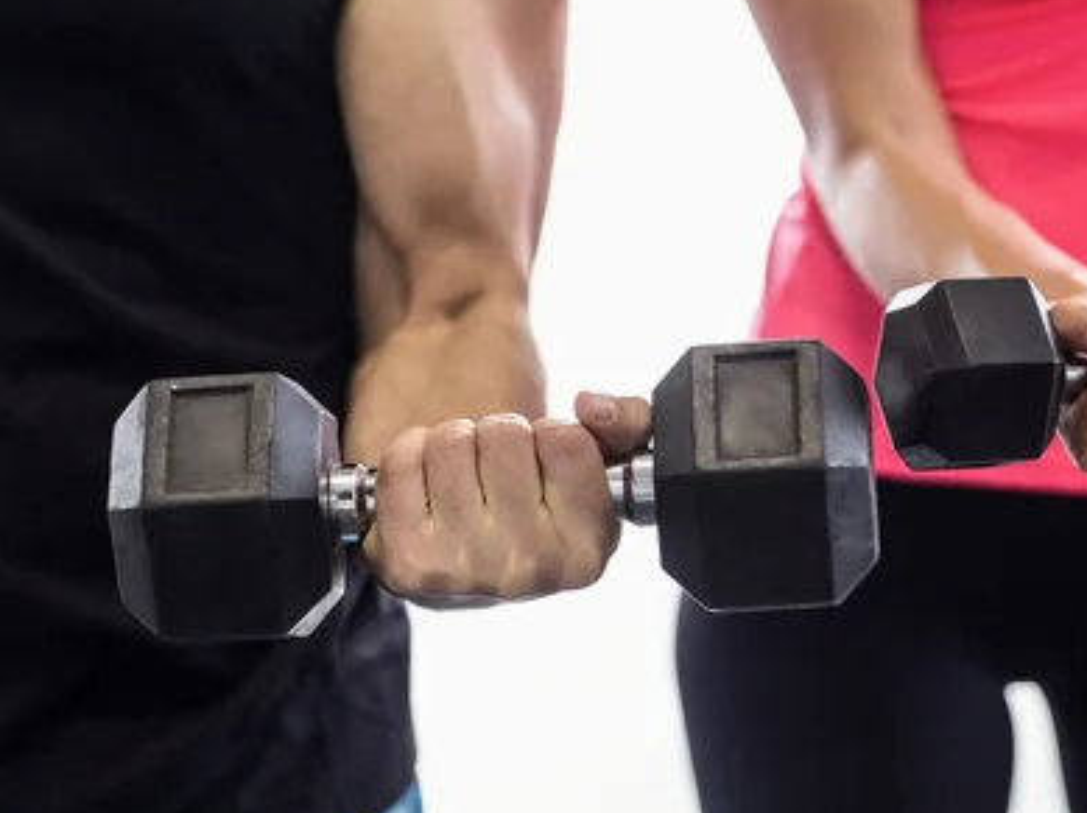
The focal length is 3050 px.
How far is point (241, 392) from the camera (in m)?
1.167
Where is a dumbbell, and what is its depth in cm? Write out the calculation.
Location: (294, 498)
Endpoints: (110, 515), (870, 470)
Size in pixels = √((870 − 110)² + (515 − 470)²) = 761 px
Actual size ≈ 29.1 cm
Depth = focal length × actual size / size in pixels = 3050 × 29.1 / 761 = 116.6 cm
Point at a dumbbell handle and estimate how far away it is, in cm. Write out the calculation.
Location: (364, 495)
Endpoints: (322, 501), (652, 490)
Size in pixels = √((652 − 322)² + (501 − 490)²) = 330 px
Actual size ≈ 13.1 cm
Depth = focal length × actual size / size in pixels = 3050 × 13.1 / 330 = 121.1 cm
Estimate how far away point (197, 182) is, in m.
1.400
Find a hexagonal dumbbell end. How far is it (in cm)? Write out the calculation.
Location: (764, 476)
Endpoints: (750, 345), (778, 607)
Size in pixels = √((778 − 750)² + (607 − 345)²) = 263 px
Actual size ≈ 10.1 cm
Depth = focal length × actual size / size in pixels = 3050 × 10.1 / 263 = 117.1 cm
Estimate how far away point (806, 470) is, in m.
1.158
